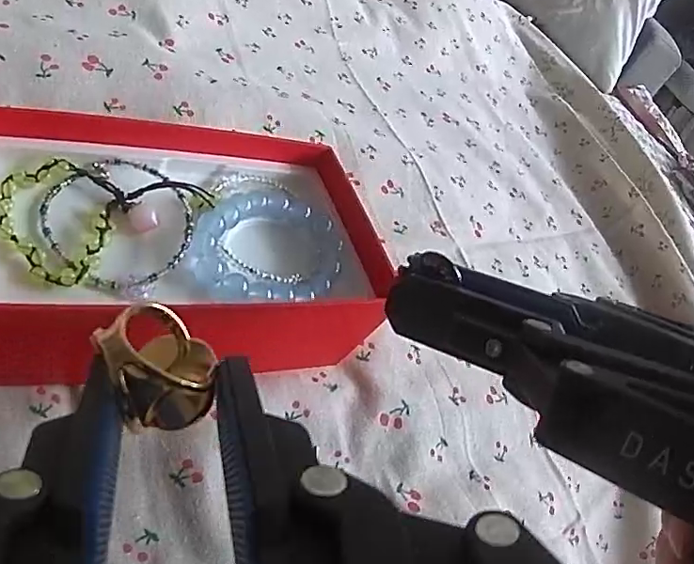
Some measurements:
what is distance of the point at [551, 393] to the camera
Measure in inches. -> approximately 4.8 inches
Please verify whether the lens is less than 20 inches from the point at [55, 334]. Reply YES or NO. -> YES
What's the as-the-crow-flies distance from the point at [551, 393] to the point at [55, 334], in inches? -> approximately 5.6 inches
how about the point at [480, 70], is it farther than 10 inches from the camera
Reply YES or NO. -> YES
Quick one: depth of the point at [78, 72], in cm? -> approximately 27.2 centimeters
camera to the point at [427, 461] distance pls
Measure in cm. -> approximately 27.5 centimeters
